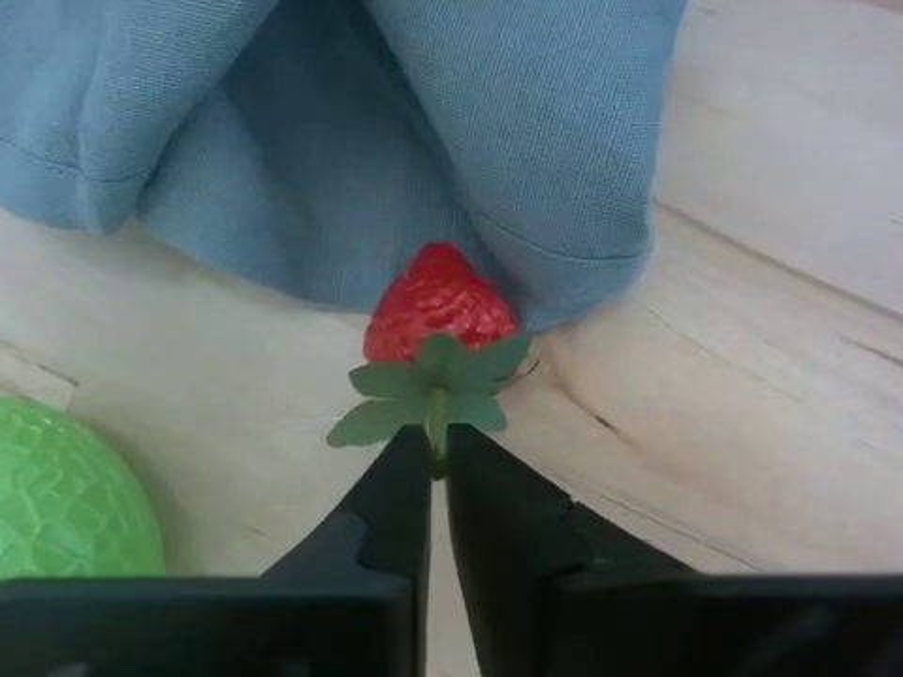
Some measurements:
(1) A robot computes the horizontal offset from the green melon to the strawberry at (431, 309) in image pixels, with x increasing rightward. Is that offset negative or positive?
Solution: Positive.
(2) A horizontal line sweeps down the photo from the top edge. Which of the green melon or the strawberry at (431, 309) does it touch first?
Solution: The strawberry.
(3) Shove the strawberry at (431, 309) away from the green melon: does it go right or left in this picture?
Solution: Right.
